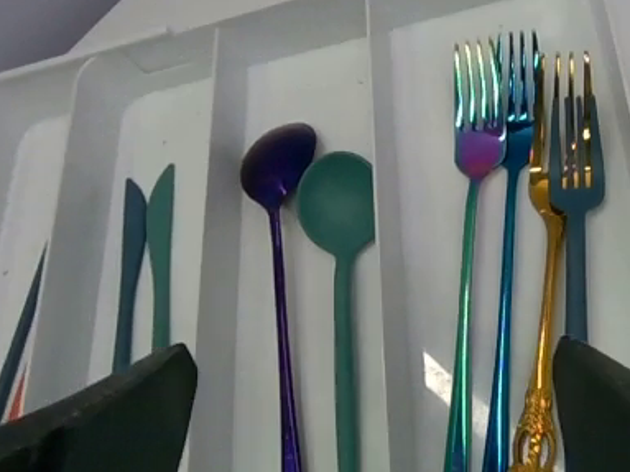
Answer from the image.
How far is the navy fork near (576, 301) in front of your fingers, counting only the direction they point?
about 7.0 cm
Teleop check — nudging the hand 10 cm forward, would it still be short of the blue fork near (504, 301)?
nope
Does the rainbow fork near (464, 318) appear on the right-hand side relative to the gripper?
yep
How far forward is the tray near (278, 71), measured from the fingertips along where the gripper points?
about 21.8 cm
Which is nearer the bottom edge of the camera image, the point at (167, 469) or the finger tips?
the point at (167, 469)
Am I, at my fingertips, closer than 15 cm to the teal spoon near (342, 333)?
yep
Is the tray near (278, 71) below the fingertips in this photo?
nope
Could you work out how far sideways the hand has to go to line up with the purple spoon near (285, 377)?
4.0 cm to the left
